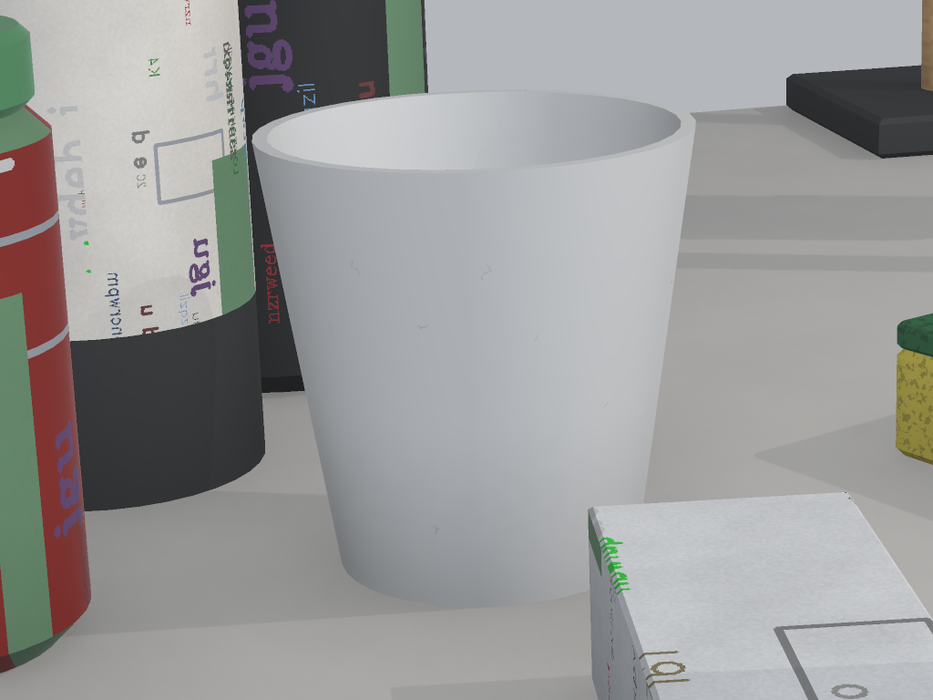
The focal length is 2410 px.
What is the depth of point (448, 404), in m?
0.462
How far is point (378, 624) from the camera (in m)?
0.473
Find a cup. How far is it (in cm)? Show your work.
Pixel: (478, 324)
Opposite edges: (296, 348), (664, 348)
Size in pixels = 664 - 296 = 368 px
Physical size ~ 7.4 cm
Distance from the camera = focal length * physical size / size in pixels = 2410 * 7.4 / 368 = 48.5 cm
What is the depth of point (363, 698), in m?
0.440
